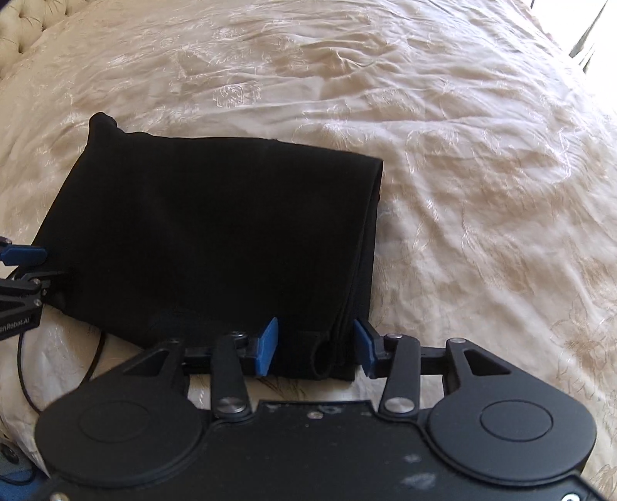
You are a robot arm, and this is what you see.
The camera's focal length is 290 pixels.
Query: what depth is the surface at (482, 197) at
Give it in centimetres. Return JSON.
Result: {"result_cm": 21.1}
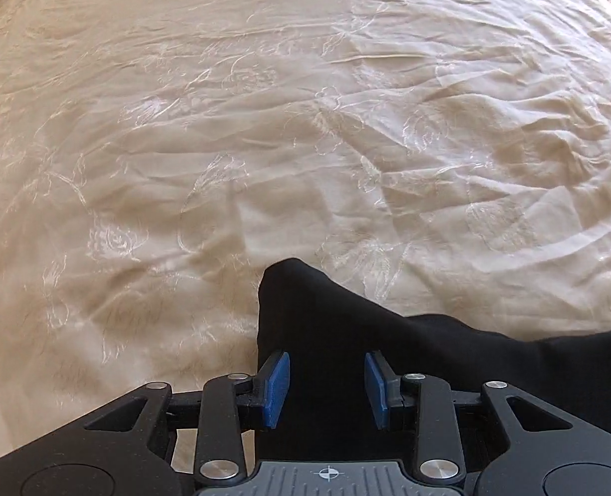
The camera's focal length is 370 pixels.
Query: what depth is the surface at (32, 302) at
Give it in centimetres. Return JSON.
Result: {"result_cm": 24.4}
